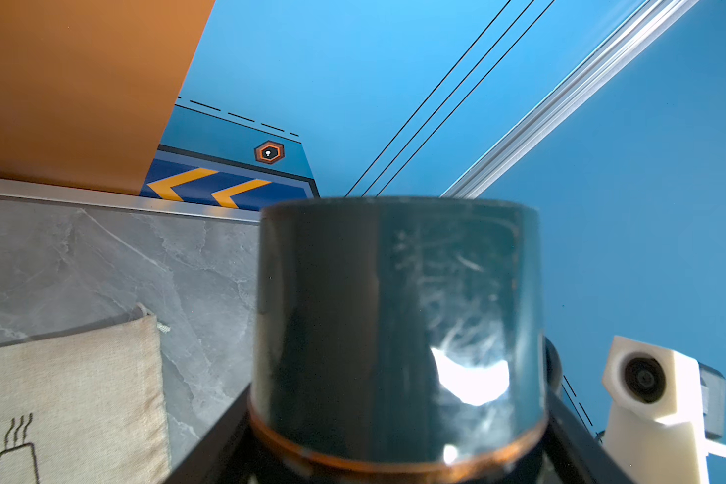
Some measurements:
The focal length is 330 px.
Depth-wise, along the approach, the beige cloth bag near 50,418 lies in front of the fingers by 11 cm.
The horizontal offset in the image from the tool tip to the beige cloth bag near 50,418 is 30 cm to the left.
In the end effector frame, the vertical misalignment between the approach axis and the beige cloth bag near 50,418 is 20 cm down.
